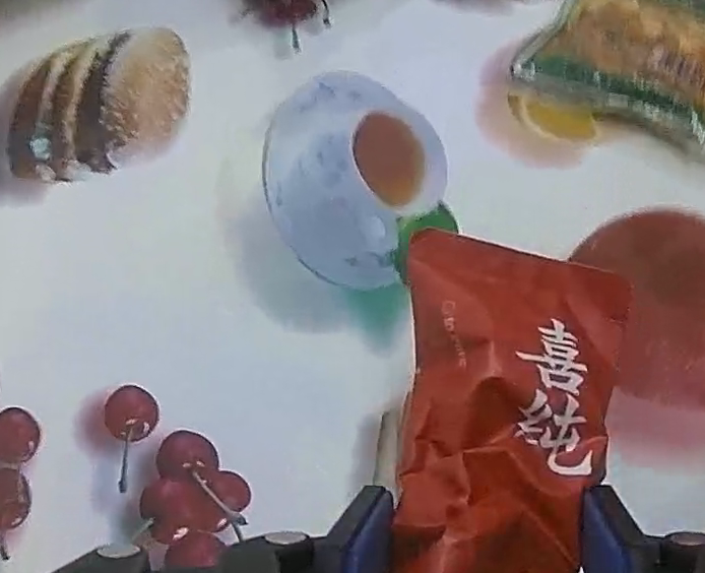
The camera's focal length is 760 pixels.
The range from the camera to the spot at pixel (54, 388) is 233 millimetres.
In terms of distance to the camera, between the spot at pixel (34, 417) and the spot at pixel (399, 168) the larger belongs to the spot at pixel (399, 168).
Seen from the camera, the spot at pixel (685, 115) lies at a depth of 280 millimetres.
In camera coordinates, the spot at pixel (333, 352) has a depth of 238 millimetres.
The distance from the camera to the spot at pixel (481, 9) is 339 millimetres.
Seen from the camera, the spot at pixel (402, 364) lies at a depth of 234 millimetres.
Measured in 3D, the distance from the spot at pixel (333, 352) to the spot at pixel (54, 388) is 93 millimetres.
